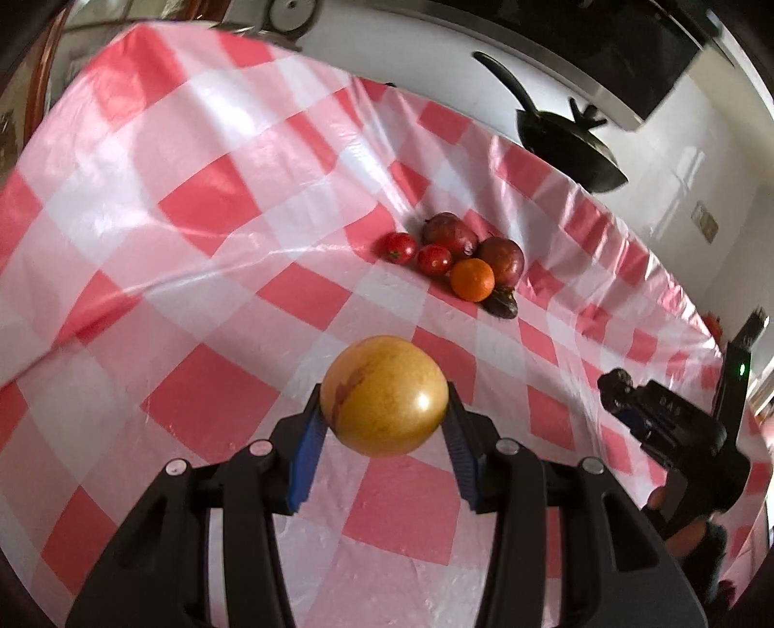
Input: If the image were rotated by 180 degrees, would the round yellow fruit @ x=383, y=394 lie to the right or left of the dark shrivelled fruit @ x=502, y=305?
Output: Right.
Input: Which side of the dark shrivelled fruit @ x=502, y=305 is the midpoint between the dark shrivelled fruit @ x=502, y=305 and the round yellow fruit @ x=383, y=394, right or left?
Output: Left.
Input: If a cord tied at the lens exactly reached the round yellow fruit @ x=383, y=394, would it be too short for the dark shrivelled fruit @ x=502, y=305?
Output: Yes.
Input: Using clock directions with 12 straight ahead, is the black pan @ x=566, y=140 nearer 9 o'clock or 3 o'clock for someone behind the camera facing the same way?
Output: 3 o'clock.
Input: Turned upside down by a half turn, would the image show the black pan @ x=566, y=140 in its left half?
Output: Yes.
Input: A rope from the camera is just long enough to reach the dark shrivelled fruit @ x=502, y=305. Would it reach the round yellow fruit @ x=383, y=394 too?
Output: Yes.
